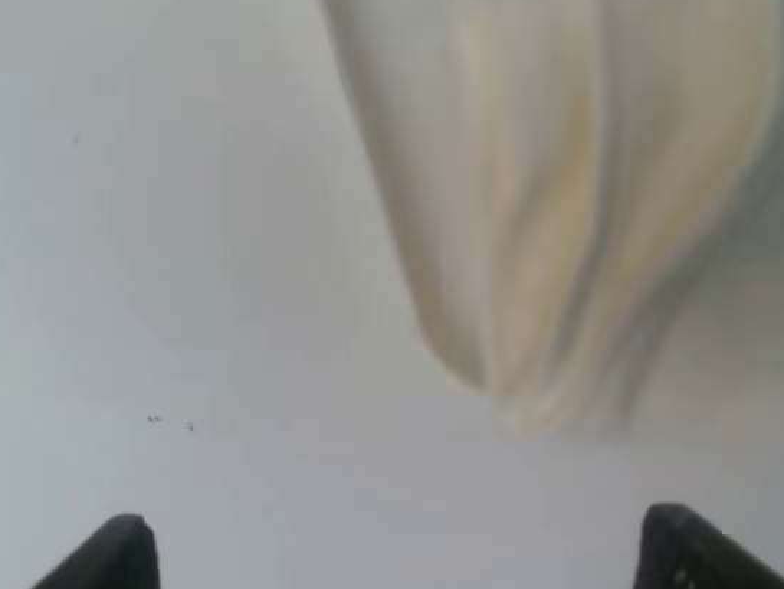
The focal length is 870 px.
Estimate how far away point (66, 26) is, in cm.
18.4
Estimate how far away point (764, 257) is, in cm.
22.6
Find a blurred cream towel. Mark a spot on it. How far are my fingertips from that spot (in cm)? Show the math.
Where the fingertips would meet: pixel (386, 545), depth: about 12.4 cm
Blurred cream towel: pixel (570, 198), depth: about 21.4 cm
Forward = object depth - fingertip depth = 21.4 - 12.4 = 9.0 cm
Right of the fingertips: about 4.7 cm
Down from the fingertips: about -6.3 cm
Total distance = sqrt(forward^2 + right^2 + down^2) = sqrt(9.0^2 + 4.7^2 + (-6.3)^2) = 11.9 cm
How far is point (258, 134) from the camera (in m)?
0.20
